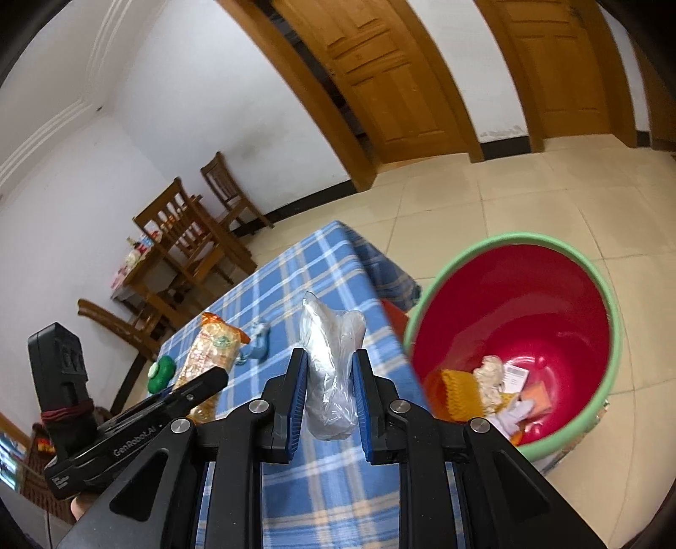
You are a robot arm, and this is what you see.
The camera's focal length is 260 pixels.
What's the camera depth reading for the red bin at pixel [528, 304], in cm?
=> 29.3 centimetres
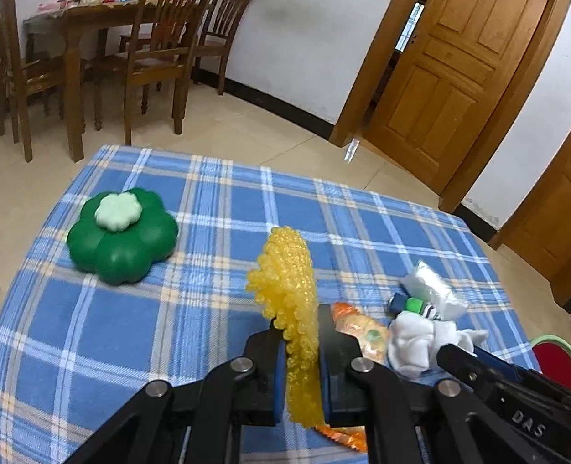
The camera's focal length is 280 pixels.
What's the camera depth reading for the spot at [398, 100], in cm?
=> 181.0 centimetres
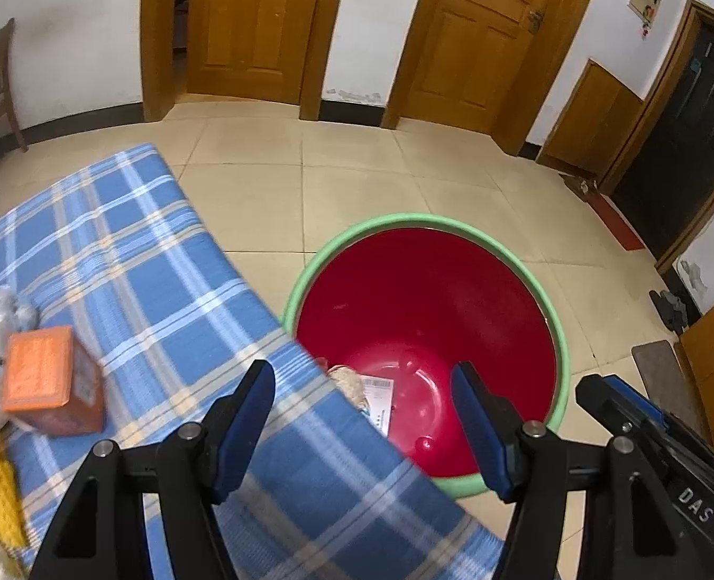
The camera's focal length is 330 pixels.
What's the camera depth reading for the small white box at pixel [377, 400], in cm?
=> 43.1 centimetres
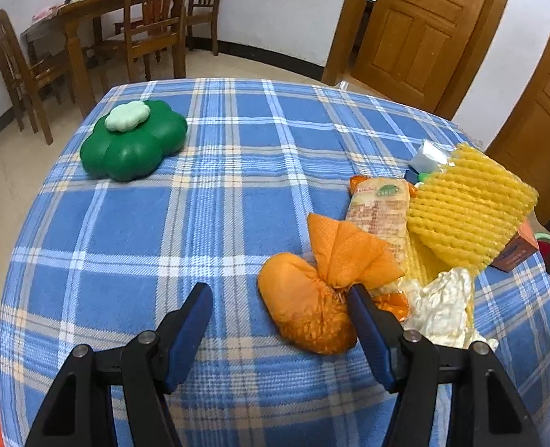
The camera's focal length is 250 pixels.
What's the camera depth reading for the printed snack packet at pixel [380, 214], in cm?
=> 14.0 centimetres
